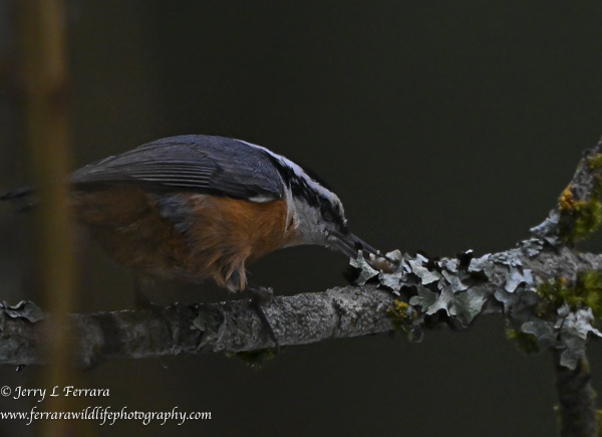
Relative to the camera, the red-breasted nuthatch at (205, 208) sits at a depth of 26.2 cm.
In this image, the depth of the surface at (394, 304) is roughly 26.7 cm.
The surface at (212, 177) is at a depth of 26.9 cm.
The camera sees the surface at (534, 20) at a depth of 37.5 cm.
The Euclidean distance from the red-breasted nuthatch at (205, 208) to the surface at (529, 277) measures 9.9 cm.
